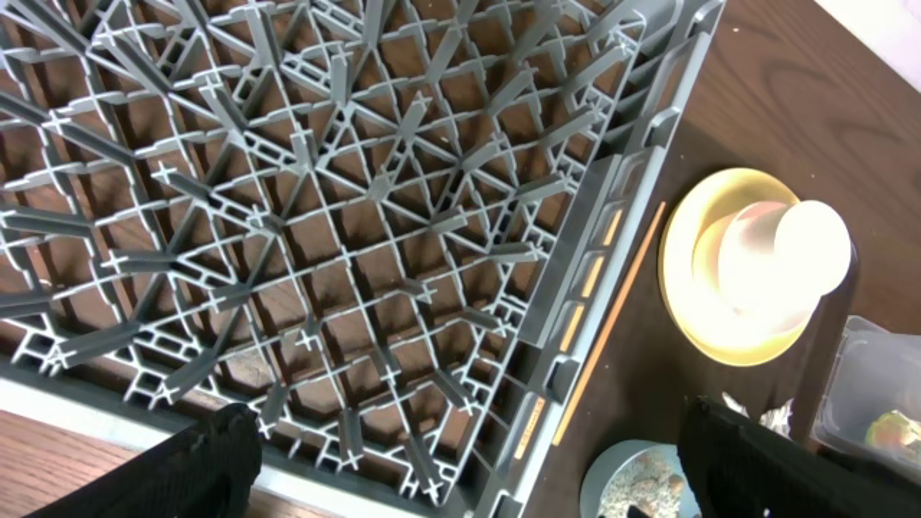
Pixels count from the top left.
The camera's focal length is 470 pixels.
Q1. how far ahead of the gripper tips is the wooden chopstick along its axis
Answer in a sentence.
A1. In the pointing direction, the distance still to close between the jaws and the wooden chopstick is 329 mm.

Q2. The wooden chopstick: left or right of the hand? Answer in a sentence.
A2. To reach the wooden chopstick, the hand has to go right.

